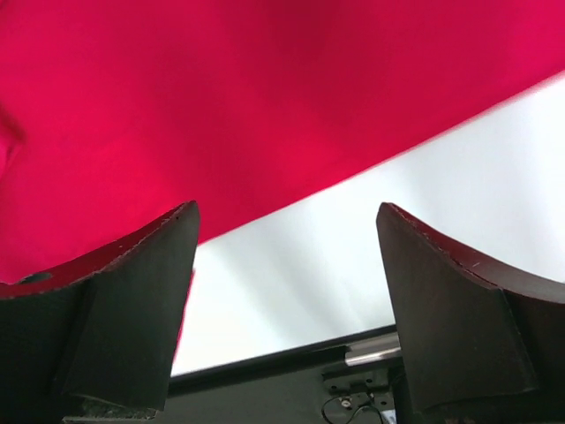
The camera sees the spot at [336, 379] at a depth of 14.0 inches.
The depth gap between the spot at [290, 46] and the farther spot at [37, 167] is 2.3 inches.
The camera sees the spot at [230, 131] at a depth of 10.1 inches.
